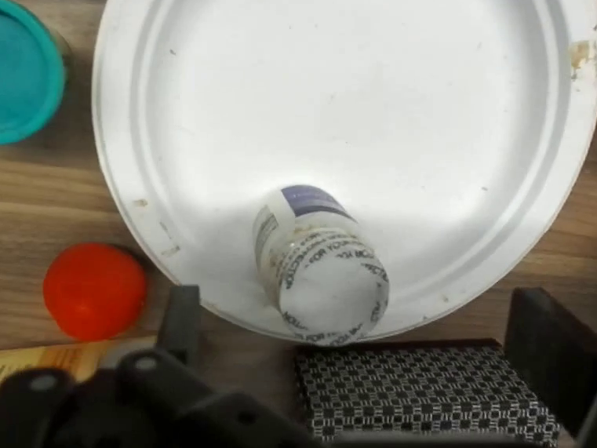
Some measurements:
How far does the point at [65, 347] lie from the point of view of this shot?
About 27.5 centimeters.
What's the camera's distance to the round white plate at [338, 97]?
About 26.6 centimeters.
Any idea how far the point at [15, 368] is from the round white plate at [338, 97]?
About 19.6 centimeters.
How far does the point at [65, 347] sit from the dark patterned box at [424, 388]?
About 17.2 centimeters.
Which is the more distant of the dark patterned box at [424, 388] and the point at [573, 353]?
The dark patterned box at [424, 388].
